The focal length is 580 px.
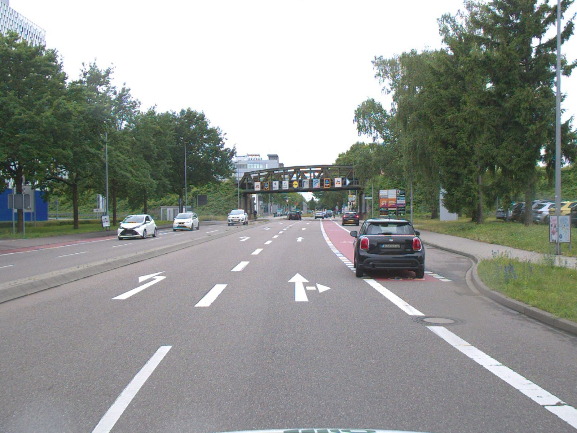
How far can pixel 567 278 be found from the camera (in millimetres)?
12212

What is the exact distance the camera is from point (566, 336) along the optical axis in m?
7.40

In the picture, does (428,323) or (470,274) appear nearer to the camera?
(428,323)

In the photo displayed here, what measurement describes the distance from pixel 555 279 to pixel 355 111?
5441 cm

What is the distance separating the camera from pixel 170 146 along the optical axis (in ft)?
240

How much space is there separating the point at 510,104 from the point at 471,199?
9249mm

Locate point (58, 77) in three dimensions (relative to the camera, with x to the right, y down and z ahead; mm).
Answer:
(-17713, -10195, 45114)

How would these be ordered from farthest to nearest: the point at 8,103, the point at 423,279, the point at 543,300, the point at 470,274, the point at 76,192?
the point at 76,192
the point at 8,103
the point at 470,274
the point at 423,279
the point at 543,300

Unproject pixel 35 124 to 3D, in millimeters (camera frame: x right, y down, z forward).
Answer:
(-16927, -5881, 39237)

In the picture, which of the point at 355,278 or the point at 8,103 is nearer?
the point at 355,278

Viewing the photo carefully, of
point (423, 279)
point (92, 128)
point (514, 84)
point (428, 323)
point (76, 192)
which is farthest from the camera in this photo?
point (76, 192)

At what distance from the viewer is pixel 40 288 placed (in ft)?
37.3

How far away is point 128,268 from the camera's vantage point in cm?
1592

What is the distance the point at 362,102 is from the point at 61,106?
127ft

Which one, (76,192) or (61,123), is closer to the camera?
(61,123)

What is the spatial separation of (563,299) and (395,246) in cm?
474

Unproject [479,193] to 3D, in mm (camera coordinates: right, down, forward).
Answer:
(11845, -1364, 35821)

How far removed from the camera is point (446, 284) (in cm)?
1267

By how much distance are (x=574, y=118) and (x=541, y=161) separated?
3.40 m

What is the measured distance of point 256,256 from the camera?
20.2 metres

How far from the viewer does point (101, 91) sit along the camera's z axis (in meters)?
52.6

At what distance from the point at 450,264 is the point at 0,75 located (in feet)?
117

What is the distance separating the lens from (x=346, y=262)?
18.4 metres
